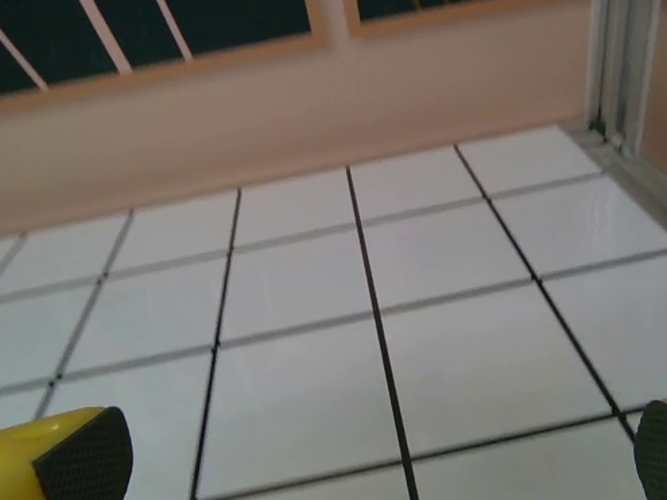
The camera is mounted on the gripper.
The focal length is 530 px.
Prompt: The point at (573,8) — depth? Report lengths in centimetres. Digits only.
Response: 45.6

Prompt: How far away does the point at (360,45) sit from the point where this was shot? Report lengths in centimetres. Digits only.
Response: 46.3

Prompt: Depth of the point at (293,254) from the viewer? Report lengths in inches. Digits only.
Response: 15.4

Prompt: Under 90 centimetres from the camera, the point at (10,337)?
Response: Yes

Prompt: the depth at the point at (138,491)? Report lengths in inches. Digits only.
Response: 10.3

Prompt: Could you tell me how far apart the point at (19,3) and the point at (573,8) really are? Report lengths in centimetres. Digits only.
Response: 46.4

